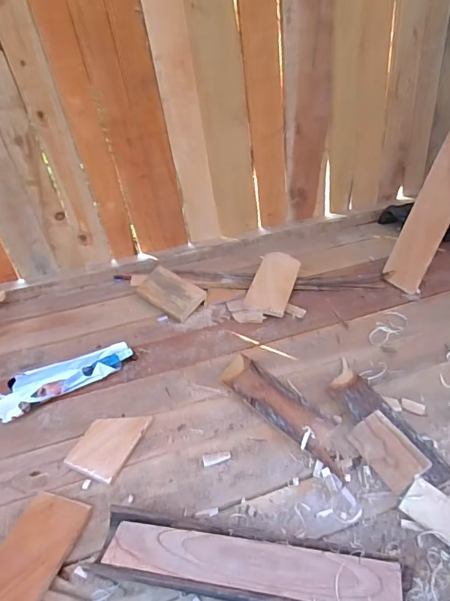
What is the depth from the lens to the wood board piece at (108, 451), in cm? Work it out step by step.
Edges: (145, 416), (100, 482)
Actual span across the line of sight ~ 13.8 cm
Apparent span = sqrt((145 - 100)**2 + (482 - 416)**2) = 80 px
Focal length ~ 450 px
Depth = focal length * actual span / apparent span = 450 * 13.8 / 80 = 77.6 cm
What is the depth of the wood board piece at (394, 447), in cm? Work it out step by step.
Edges: (359, 422), (414, 480)
Actual span across the line of sight ~ 12.9 cm
Apparent span = sqrt((414 - 359)**2 + (480 - 422)**2) = 80 px
Depth = focal length * actual span / apparent span = 450 * 12.9 / 80 = 72.6 cm
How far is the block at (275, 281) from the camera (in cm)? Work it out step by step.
Edges: (283, 252), (261, 313)
Actual span across the line of sight ~ 15.1 cm
Apparent span = sqrt((283 - 261)**2 + (313 - 252)**2) = 65 px
Depth = focal length * actual span / apparent span = 450 * 15.1 / 65 = 104.5 cm
